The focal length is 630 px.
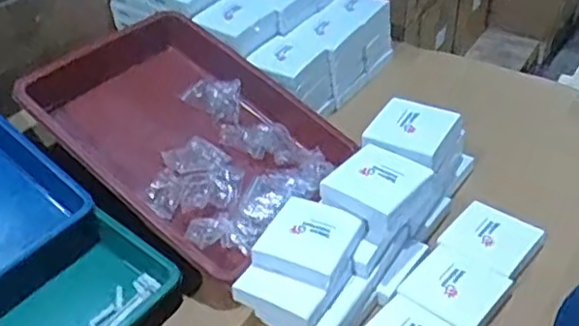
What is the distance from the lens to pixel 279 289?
0.59 metres

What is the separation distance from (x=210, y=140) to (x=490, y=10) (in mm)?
1653

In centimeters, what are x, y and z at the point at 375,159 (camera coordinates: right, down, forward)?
(9.0, -0.4, 65.9)

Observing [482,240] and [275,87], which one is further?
[275,87]

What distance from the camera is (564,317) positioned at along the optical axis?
1.879ft

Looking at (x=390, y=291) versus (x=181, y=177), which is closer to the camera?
(x=390, y=291)

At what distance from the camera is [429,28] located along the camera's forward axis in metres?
1.78

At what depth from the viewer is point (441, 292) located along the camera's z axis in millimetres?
630

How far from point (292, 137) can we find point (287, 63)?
100 millimetres

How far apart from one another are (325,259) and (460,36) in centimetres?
169.9

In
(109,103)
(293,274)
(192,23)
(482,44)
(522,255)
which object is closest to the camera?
(293,274)

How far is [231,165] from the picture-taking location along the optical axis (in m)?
0.76

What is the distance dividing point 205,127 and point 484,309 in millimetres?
392

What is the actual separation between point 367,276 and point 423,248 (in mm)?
90

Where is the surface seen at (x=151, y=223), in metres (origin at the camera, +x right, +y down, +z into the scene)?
(-0.146, 0.064, 0.665)

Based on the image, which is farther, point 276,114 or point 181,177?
point 276,114

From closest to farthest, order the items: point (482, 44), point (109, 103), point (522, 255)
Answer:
1. point (522, 255)
2. point (109, 103)
3. point (482, 44)

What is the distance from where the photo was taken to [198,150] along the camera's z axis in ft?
2.50

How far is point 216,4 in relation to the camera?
85.7 cm

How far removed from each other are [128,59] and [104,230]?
0.24 metres

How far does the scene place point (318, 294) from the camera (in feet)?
1.90

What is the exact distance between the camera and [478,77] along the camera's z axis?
99.9cm

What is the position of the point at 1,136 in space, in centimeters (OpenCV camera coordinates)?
(-32.7, -3.0, 71.6)
